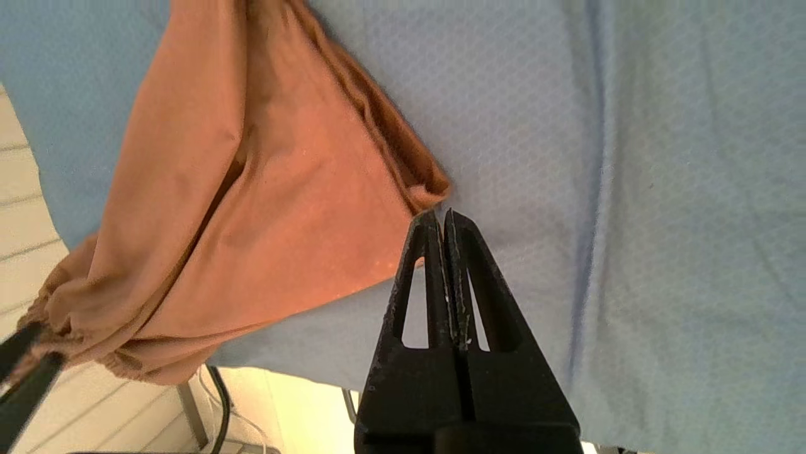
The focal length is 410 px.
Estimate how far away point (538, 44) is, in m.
0.238
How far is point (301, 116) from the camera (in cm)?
28.7
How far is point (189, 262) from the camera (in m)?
0.346
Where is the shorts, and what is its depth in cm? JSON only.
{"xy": [252, 209], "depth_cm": 32.5}
